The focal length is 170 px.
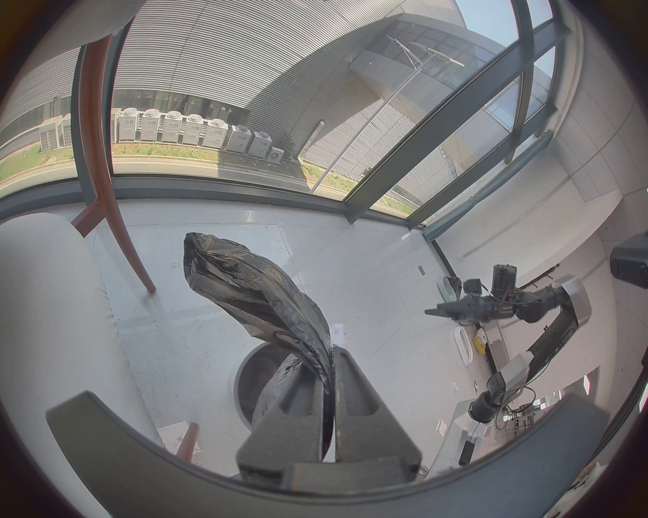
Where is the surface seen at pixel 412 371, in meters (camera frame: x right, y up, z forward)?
(0.562, -0.708, 0.924)

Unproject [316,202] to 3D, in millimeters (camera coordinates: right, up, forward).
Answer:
(-45, 377, 1127)

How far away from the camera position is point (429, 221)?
2800mm

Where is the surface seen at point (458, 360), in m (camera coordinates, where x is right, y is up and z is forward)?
(1.447, -1.088, 1.439)

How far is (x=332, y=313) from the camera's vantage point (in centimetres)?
80.1

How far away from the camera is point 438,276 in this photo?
7.545ft

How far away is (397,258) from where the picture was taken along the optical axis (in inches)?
63.32

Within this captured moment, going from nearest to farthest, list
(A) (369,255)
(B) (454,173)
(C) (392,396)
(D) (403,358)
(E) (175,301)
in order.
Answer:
(E) (175,301) → (C) (392,396) → (D) (403,358) → (A) (369,255) → (B) (454,173)

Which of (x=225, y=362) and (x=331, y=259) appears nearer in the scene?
(x=225, y=362)

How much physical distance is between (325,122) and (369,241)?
37.37 inches

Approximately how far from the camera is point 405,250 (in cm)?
187.4

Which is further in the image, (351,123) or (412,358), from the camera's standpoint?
(412,358)

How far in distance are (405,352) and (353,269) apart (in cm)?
63.1

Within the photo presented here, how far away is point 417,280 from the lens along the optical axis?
1658 mm

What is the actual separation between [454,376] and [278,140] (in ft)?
7.406

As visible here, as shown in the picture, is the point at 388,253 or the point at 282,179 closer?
the point at 282,179

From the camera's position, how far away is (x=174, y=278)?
46.9 cm

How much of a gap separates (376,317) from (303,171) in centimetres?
93.9

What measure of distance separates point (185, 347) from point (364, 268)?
40.99 inches

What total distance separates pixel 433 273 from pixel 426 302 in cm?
80.9

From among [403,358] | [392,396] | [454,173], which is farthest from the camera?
[454,173]

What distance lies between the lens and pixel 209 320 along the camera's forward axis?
1.579 ft

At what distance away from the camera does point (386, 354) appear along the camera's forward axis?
34.02 inches
